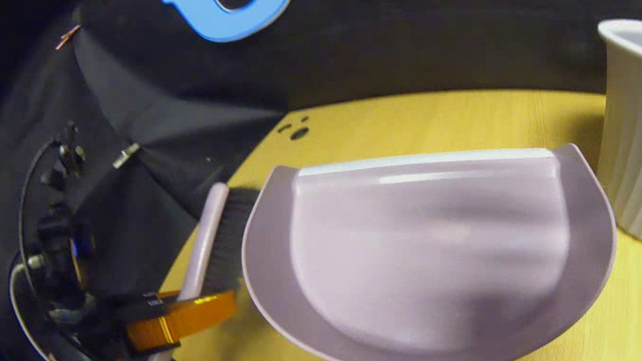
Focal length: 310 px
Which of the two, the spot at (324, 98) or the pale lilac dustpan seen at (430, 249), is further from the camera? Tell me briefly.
The spot at (324, 98) sits farther back.
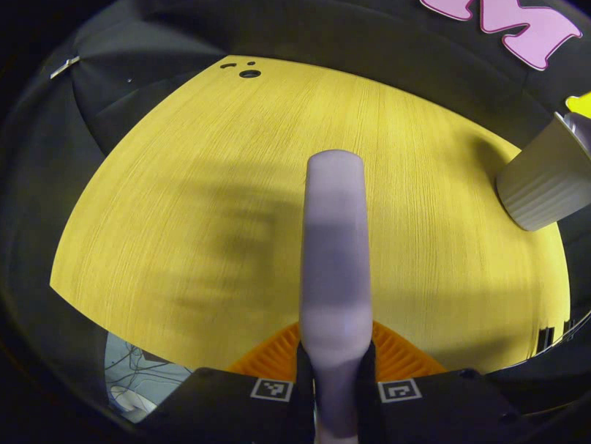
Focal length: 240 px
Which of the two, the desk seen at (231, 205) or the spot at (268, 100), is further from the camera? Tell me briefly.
The spot at (268, 100) sits farther back.
